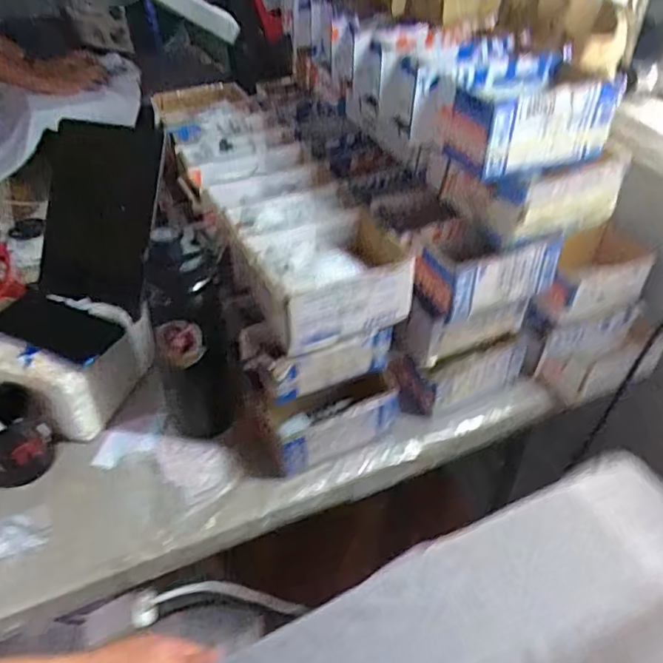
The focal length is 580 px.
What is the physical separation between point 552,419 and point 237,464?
1.479 feet

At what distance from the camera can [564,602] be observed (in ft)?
1.511

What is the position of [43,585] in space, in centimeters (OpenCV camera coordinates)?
(-30.6, 27.0, 61.5)

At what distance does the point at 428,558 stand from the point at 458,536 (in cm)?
3.9

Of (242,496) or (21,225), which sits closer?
(242,496)

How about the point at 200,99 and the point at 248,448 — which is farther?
the point at 200,99

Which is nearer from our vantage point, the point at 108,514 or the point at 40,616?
the point at 40,616

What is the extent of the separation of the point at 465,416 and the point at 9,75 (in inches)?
51.67

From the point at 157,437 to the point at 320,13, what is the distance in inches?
25.37

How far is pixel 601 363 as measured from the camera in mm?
751

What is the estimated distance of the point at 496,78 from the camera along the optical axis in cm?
64.1

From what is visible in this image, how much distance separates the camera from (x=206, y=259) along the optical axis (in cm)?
62.1

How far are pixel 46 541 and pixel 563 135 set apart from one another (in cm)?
71.3

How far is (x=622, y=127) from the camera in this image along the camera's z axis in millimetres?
732

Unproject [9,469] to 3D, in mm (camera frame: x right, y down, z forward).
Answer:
(-385, 165, 693)

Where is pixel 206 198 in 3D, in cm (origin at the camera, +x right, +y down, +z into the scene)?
(-17.0, -18.0, 78.5)

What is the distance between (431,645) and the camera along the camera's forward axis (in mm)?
436

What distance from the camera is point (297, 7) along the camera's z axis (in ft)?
2.895

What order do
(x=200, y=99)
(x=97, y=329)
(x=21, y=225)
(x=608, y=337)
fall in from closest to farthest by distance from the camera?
(x=97, y=329) < (x=608, y=337) < (x=200, y=99) < (x=21, y=225)

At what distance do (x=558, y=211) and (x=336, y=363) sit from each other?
303 millimetres

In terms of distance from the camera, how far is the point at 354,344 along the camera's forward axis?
2.196 feet

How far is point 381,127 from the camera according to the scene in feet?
2.467

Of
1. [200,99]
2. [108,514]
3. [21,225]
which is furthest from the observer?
[21,225]
